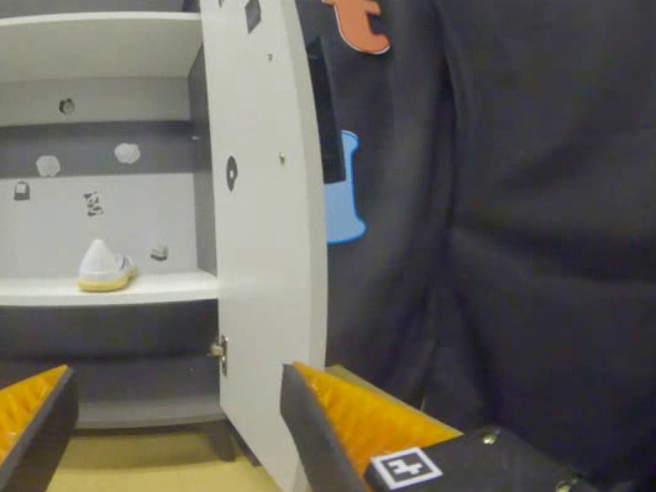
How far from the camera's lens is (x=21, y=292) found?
15.25 inches

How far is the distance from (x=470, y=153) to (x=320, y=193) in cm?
98.4

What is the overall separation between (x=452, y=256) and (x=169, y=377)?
889mm

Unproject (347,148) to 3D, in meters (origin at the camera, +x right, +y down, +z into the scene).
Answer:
(0.060, -0.275, 0.991)

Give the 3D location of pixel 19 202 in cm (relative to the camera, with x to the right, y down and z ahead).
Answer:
(-57.4, -8.7, 57.3)

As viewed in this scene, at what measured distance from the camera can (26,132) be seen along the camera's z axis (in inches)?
22.12

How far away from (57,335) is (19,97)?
0.550 m

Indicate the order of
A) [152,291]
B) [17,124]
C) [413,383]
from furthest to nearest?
[413,383], [17,124], [152,291]

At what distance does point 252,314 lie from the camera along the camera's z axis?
38.1 cm

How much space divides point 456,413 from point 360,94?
1121 mm

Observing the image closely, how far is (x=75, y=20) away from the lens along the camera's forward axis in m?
0.386

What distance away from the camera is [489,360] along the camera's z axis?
1.069 metres

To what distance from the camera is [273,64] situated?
278mm

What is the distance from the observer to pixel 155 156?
70.4 cm

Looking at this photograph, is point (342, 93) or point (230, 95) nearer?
point (230, 95)

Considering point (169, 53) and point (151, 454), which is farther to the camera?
point (169, 53)

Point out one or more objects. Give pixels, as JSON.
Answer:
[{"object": "shelf", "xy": [12, 288]}]

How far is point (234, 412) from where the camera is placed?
44.6 cm
